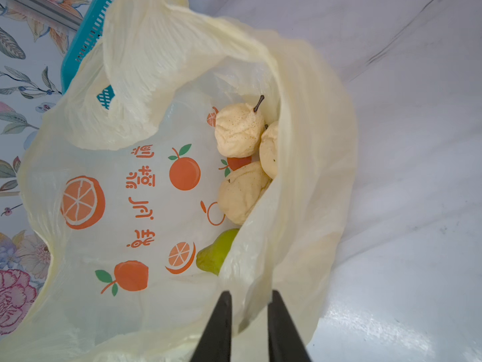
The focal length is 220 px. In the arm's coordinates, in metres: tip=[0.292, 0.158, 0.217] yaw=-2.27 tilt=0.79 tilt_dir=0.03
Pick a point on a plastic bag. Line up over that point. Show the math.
Plastic bag: pixel (181, 63)
Spot straight below the gripper: (252, 303)
Error right in the image ≈ -0.058 m
Error up in the image ≈ 0.122 m
Image right, in the arm's axes = (cos(yaw), sin(yaw)) = (cos(-2.27), sin(-2.27)) = (-0.644, -0.765)
Image up, in the arm's axes = (-sin(yaw), cos(yaw)) = (0.765, -0.644)
Move = error right × image right + error up × image up = -0.058 × (-0.644, -0.765) + 0.122 × (0.765, -0.644) = (0.131, -0.034) m
New position = tip + move = (0.292, 0.158) + (0.131, -0.034) = (0.423, 0.124) m
Distance to move = √(0.131² + (-0.034)²) = 0.135 m
Lined up to begin with (within 0.02 m)? 0.135 ≥ 0.02, so no
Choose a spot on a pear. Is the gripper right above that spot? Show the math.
Pear: pixel (210, 264)
Spot straight below the gripper: (252, 303)
Error right in the image ≈ -0.151 m
Error up in the image ≈ -0.035 m (measured in the arm's xy plane; from this camera angle, the point appears above the landing spot)
Image right, in the arm's axes = (cos(yaw), sin(yaw)) = (cos(-2.27), sin(-2.27)) = (-0.644, -0.765)
Image up, in the arm's axes = (-sin(yaw), cos(yaw)) = (0.765, -0.644)
Move = error right × image right + error up × image up = -0.151 × (-0.644, -0.765) + (-0.035) × (0.765, -0.644) = (0.070, 0.138) m
New position = tip + move = (0.292, 0.158) + (0.070, 0.138) = (0.362, 0.296) m
Distance to move = √(0.070² + 0.138²) = 0.155 m
Lined up (within 0.02 m)? 0.155 ≥ 0.02, so no
